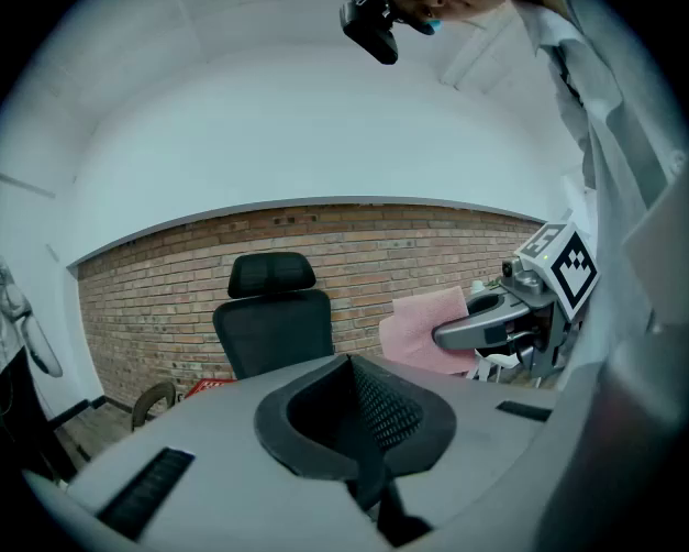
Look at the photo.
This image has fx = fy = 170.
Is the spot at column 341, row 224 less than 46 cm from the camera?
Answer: Nope.
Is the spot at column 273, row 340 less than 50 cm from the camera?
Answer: Nope.
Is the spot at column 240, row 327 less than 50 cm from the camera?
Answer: Nope.
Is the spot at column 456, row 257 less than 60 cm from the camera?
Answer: Nope.
